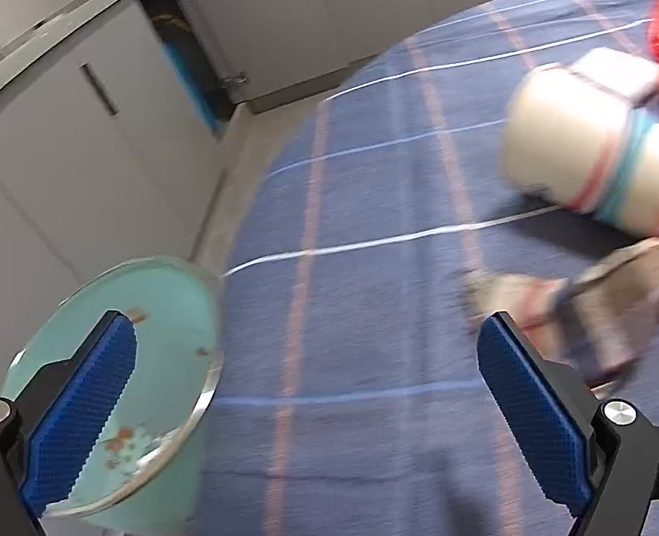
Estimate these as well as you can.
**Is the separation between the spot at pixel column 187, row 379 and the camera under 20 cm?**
nope

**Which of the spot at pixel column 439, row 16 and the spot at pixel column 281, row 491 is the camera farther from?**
The spot at pixel column 439, row 16, by depth.

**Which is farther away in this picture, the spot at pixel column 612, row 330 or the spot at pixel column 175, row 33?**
The spot at pixel column 175, row 33 lies farther out.

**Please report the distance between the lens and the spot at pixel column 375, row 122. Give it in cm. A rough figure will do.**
I'd say 33 cm.

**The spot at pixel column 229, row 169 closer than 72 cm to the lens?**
nope

